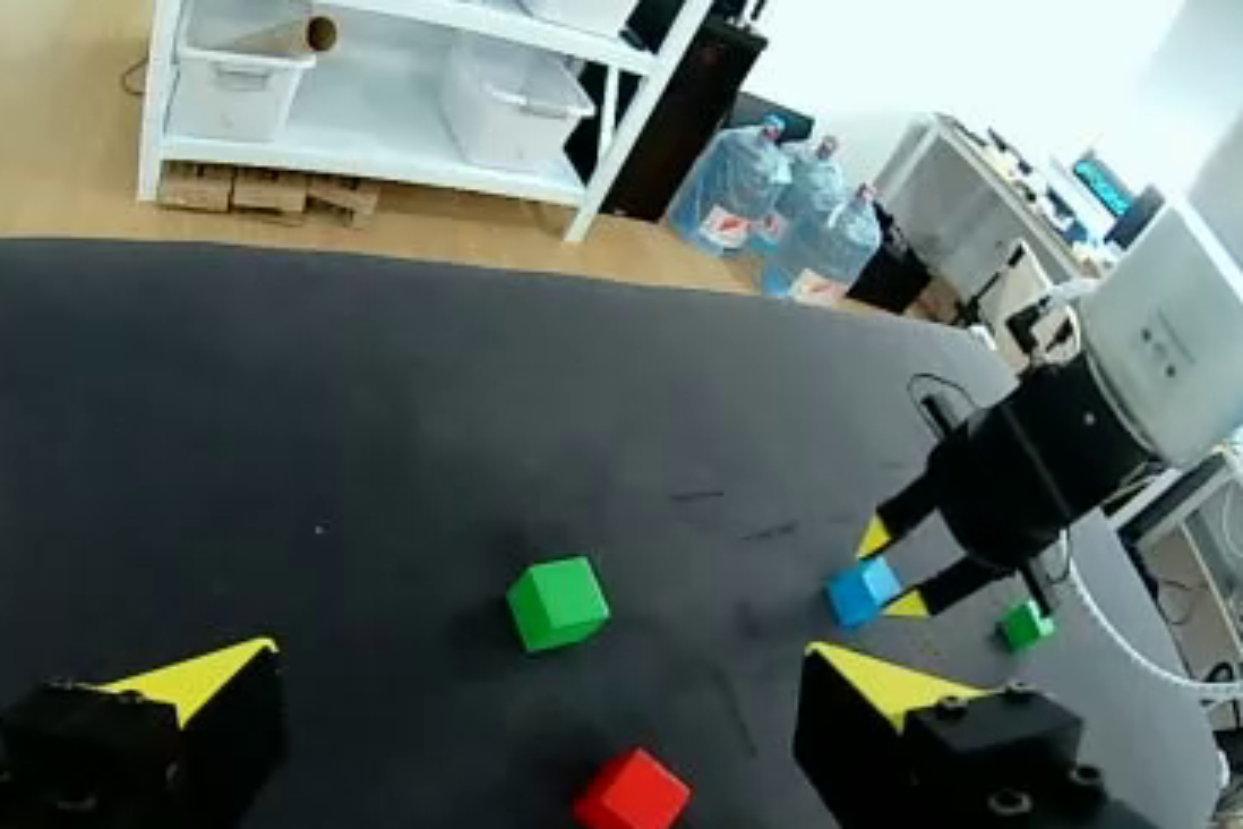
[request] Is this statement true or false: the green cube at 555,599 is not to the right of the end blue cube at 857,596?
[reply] True.
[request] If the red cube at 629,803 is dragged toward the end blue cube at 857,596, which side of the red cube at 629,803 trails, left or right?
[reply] Left.
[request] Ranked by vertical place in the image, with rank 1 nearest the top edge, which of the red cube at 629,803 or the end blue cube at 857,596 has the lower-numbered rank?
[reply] The end blue cube.
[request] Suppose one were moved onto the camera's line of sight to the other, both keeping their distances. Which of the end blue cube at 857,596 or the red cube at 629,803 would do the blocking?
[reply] The red cube.
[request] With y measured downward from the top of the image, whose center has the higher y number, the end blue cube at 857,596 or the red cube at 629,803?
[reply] The red cube.
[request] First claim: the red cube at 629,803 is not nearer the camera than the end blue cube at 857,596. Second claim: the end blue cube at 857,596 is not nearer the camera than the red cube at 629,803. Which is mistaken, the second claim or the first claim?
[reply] The first claim.
